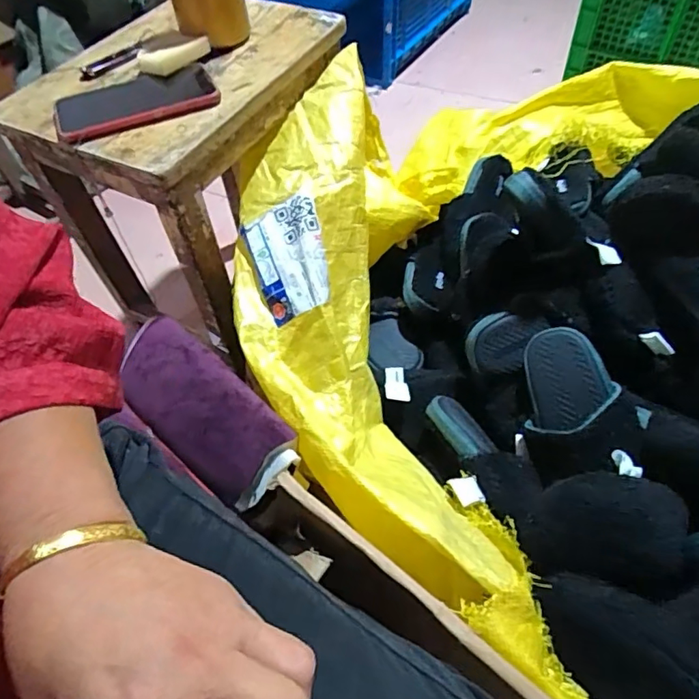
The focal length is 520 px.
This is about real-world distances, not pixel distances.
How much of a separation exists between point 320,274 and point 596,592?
0.387 metres

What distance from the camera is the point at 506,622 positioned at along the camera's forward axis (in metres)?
0.395

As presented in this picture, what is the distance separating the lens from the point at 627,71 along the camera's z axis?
85.5 centimetres

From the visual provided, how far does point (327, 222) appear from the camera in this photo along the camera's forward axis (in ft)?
1.946

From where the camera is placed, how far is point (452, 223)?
725 mm

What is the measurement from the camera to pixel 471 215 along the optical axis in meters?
0.703

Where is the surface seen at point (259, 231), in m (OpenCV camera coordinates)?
(-0.102, -0.134, 0.592)

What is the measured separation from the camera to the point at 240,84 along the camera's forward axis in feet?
1.956

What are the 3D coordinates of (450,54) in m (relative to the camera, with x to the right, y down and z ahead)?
(0.305, -0.895, 1.586)

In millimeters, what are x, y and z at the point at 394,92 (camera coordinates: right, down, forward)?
(128, -725, 1475)

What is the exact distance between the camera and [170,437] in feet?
1.698

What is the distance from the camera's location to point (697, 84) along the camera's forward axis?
786 millimetres

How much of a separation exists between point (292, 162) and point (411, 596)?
1.551ft

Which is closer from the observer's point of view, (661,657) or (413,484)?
(661,657)

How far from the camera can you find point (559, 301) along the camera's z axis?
581 mm

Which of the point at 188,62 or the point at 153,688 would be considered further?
the point at 188,62

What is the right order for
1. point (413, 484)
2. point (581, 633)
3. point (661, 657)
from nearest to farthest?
point (661, 657)
point (581, 633)
point (413, 484)

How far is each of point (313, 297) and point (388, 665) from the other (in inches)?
14.06

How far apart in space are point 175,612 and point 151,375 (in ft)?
1.254

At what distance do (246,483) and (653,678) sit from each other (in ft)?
1.140

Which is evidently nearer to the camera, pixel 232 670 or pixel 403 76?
pixel 232 670

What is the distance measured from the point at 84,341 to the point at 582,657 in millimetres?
421

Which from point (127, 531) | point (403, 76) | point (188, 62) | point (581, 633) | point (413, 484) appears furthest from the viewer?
point (403, 76)
